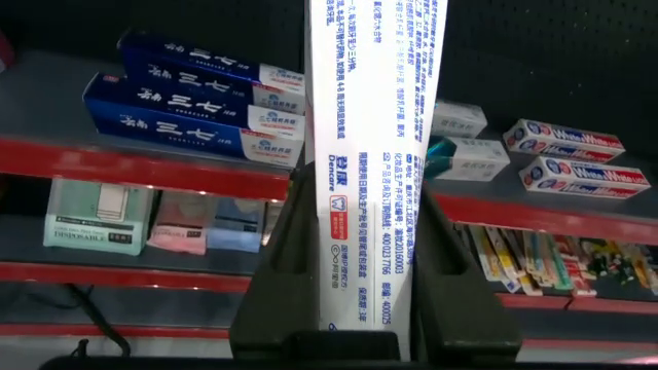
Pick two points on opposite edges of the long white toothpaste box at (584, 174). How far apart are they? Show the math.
Actual span ≈ 5.0 cm
Endpoints: (583, 194), (586, 163)
Apparent span = √((586 - 583)² + (194 - 163)²) = 31 px
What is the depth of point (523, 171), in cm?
51.5
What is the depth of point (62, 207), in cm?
66.5
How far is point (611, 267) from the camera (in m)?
1.004
